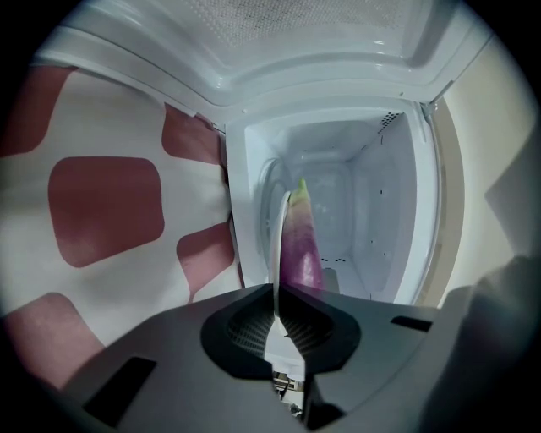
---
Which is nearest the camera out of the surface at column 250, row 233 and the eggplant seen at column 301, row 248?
eggplant seen at column 301, row 248

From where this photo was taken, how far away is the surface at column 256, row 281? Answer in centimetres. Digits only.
16.2

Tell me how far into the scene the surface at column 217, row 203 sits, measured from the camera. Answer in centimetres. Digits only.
14.4

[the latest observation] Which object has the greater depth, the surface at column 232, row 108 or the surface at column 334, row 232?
surface at column 334, row 232

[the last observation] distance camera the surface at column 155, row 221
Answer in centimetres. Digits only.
7.8

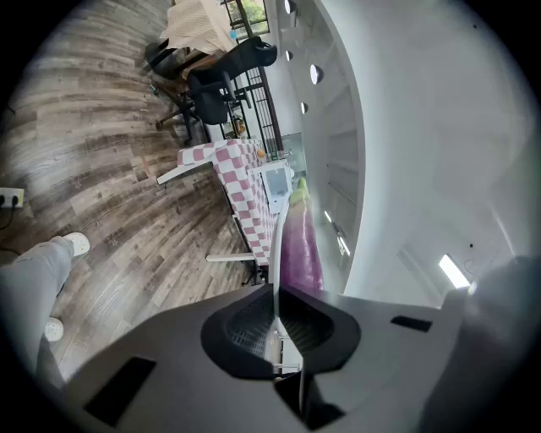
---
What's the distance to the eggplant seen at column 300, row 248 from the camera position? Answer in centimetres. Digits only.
12.5

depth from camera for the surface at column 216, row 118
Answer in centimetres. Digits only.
100.1

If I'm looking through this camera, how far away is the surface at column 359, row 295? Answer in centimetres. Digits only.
336.1

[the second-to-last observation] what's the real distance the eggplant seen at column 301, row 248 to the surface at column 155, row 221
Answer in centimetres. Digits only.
13.1

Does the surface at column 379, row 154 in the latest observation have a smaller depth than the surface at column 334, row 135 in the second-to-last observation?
no

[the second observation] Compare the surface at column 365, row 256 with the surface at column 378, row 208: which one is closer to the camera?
surface at column 378, row 208

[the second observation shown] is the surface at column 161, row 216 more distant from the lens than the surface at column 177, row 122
no

